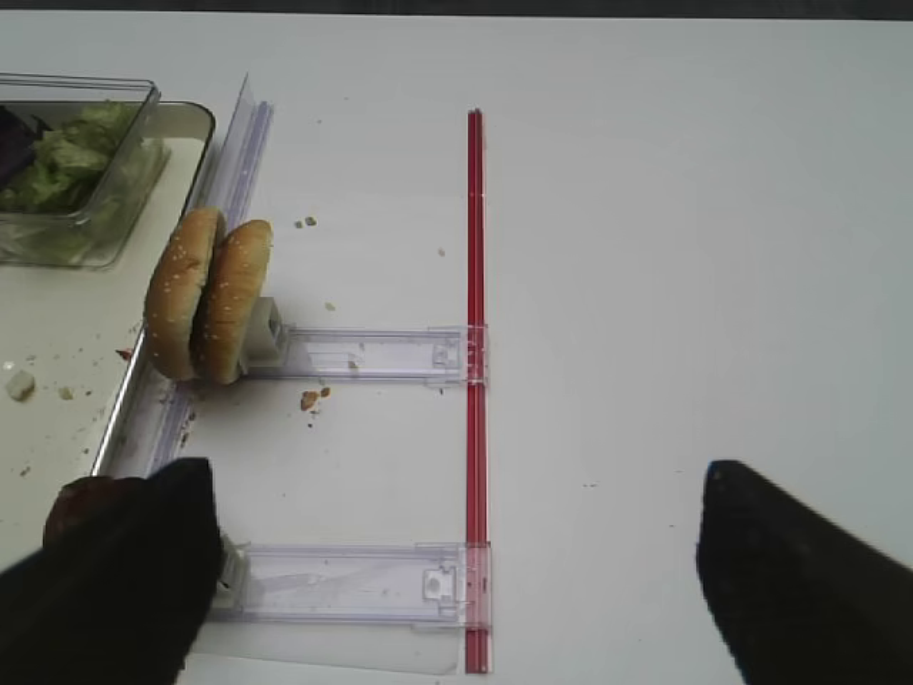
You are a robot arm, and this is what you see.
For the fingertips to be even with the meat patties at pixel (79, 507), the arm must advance 0.14 metres.
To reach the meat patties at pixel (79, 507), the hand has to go left.
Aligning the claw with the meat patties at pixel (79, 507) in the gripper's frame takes 0.15 metres to the left and 0.10 metres down.
